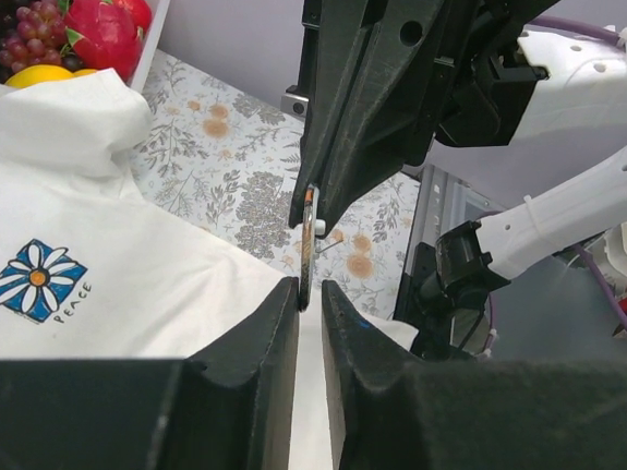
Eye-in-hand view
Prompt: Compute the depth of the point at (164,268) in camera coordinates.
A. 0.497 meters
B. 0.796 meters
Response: A

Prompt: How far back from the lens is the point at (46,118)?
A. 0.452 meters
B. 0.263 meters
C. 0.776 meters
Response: A

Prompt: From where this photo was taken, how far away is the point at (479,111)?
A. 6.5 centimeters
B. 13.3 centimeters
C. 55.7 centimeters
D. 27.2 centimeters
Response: D

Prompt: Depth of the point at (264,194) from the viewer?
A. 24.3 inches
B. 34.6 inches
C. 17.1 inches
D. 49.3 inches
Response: A

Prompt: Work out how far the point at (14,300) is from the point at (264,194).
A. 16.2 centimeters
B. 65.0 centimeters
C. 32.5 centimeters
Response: C

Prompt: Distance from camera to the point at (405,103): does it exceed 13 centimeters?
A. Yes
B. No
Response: A

